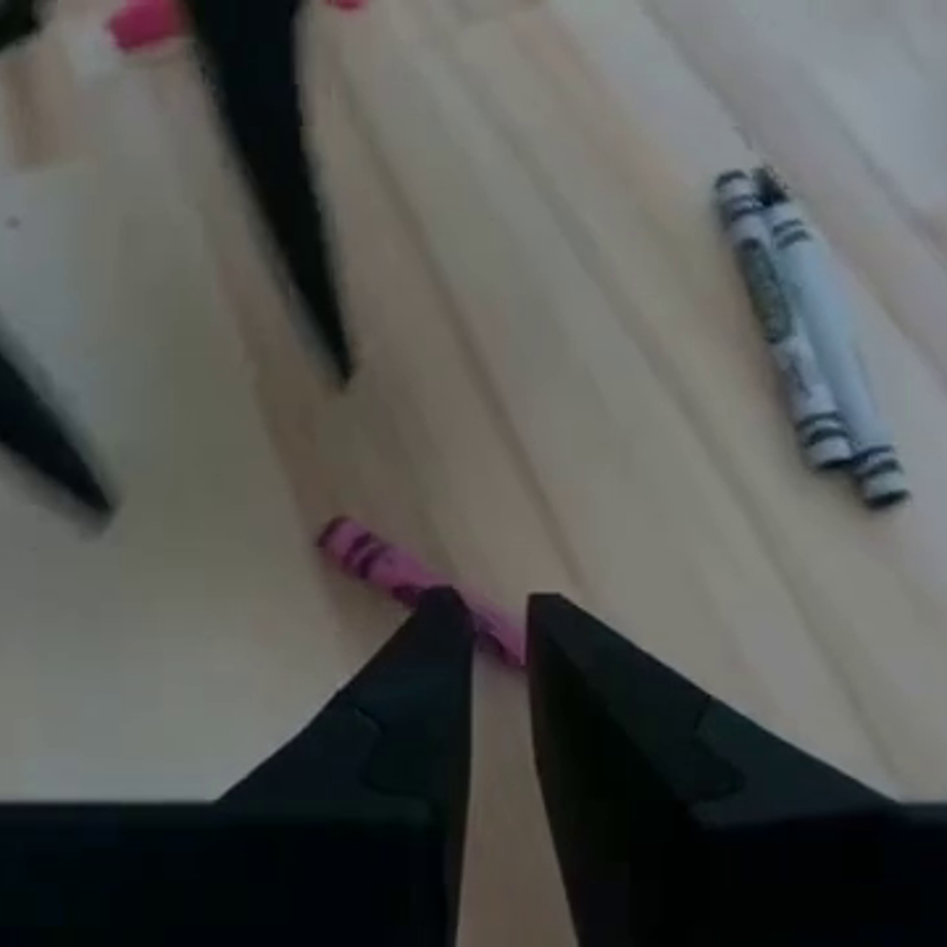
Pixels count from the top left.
If the grey crayon at pixel (x=803, y=261) were pushed to the right in the image, would it end up nearer the photo's centre? no
After spinning the image a full circle, would the grey crayon at pixel (x=803, y=261) lie left or right of centre? right
